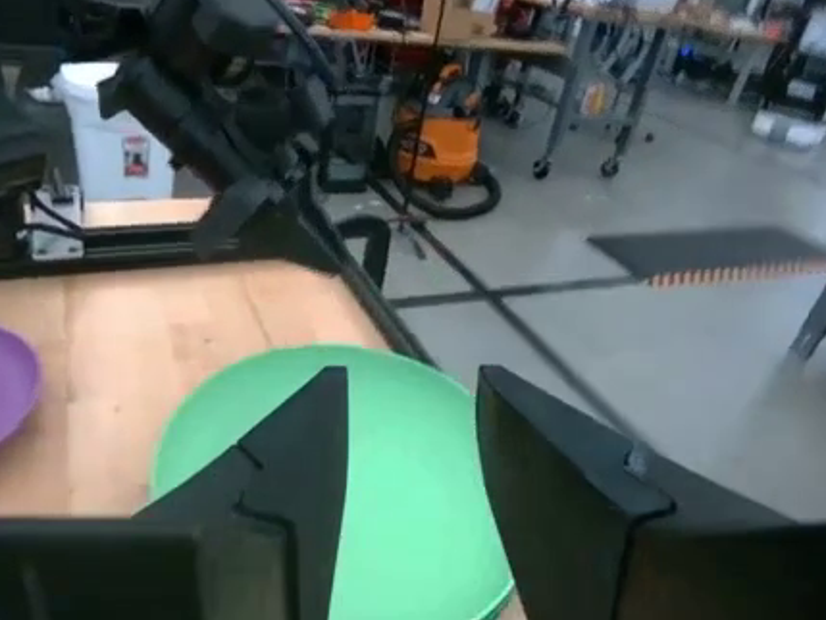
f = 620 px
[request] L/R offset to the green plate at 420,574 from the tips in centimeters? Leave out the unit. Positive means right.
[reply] +3.3
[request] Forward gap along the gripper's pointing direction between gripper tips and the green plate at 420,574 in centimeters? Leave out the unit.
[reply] 19.9
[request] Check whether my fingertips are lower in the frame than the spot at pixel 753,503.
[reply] no
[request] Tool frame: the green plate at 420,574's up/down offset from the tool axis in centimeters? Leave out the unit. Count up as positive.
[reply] -24.7
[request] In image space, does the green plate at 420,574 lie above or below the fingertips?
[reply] below
